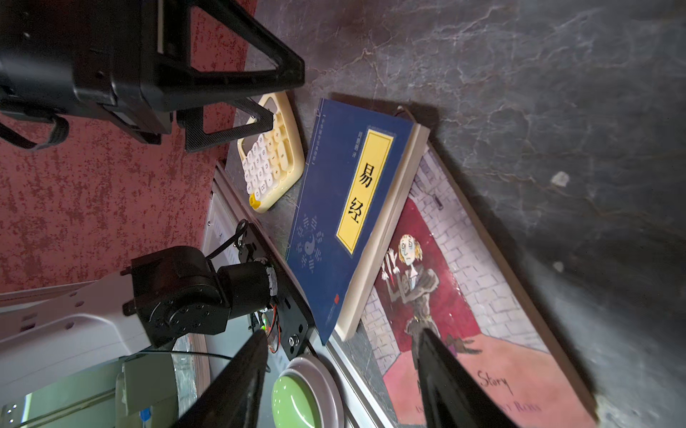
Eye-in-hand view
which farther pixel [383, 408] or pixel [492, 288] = Pixel [383, 408]
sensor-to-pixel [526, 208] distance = 139mm
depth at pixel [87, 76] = 99mm
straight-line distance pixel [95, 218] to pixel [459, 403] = 616mm
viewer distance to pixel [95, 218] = 444mm
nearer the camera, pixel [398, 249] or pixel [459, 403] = Pixel [459, 403]
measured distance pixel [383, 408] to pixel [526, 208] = 193mm
